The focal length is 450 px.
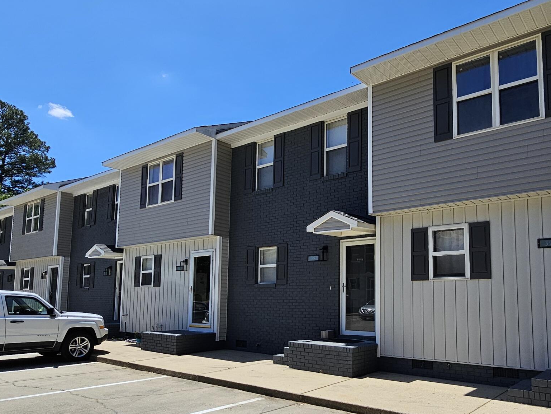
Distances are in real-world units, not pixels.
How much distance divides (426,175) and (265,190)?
5.18 metres

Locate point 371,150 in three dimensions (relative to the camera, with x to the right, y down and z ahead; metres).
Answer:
(2.00, -1.11, 9.17)

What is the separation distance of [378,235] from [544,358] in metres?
3.72

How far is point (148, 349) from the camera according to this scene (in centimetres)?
1235

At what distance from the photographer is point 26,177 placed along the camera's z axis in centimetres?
4685

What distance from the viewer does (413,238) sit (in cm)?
843

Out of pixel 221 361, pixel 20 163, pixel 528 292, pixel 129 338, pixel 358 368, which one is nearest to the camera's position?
pixel 528 292

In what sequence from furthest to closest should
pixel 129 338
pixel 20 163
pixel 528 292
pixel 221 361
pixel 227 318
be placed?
1. pixel 20 163
2. pixel 129 338
3. pixel 227 318
4. pixel 221 361
5. pixel 528 292

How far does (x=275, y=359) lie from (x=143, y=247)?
766cm

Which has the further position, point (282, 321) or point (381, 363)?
point (282, 321)

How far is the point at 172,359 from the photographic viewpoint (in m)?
10.7

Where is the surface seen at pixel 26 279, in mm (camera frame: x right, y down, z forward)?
(-11976, 3707, 23145)

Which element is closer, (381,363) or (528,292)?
(528,292)

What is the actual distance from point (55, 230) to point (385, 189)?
15953mm

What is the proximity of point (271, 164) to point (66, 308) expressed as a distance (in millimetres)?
12300

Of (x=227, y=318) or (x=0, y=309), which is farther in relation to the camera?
(x=227, y=318)

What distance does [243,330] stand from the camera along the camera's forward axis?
12.1 metres

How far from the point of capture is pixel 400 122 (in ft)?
29.0

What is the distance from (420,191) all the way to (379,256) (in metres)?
1.55

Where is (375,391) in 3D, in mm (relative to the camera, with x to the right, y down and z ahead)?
(1599, 2920, 6716)

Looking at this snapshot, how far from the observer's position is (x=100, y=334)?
11945mm

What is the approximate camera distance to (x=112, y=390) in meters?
7.87

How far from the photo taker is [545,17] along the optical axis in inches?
277
